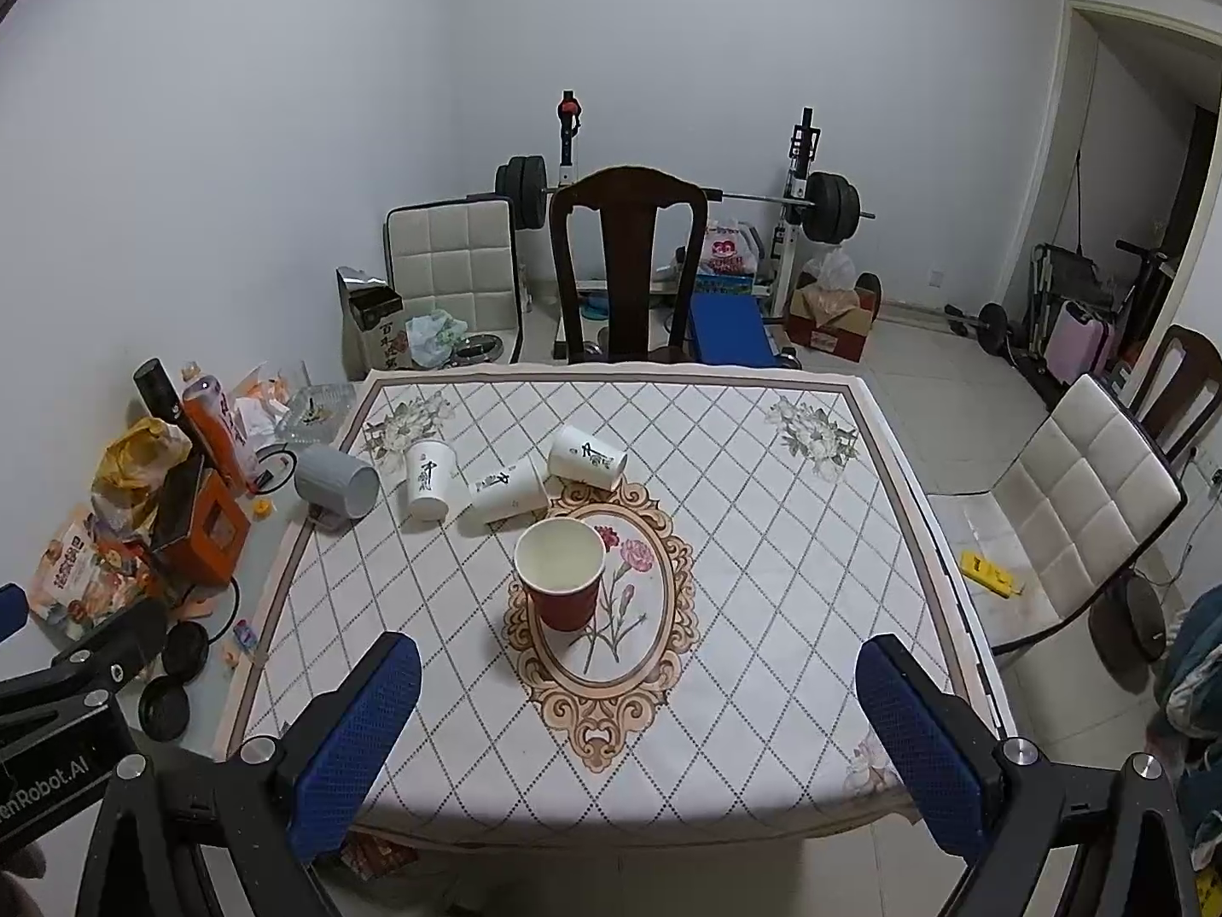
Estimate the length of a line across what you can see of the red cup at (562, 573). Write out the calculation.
True size ≈ 8.5 cm
Opposite edges: (513, 563), (599, 581)
Size in the image = √((599 - 513)² + (581 - 563)²) = 88 px
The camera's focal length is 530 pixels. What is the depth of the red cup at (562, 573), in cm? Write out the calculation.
Distance from the camera = focal length × true size / size in the image = 530 × 8.5 / 88 = 51.2 cm
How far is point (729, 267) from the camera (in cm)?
212.9
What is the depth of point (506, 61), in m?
1.648
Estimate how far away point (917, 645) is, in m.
0.546
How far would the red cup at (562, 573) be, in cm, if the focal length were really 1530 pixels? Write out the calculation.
Distance from the camera = focal length × true size / size in the image = 1530 × 8.5 / 88 = 147.8 cm
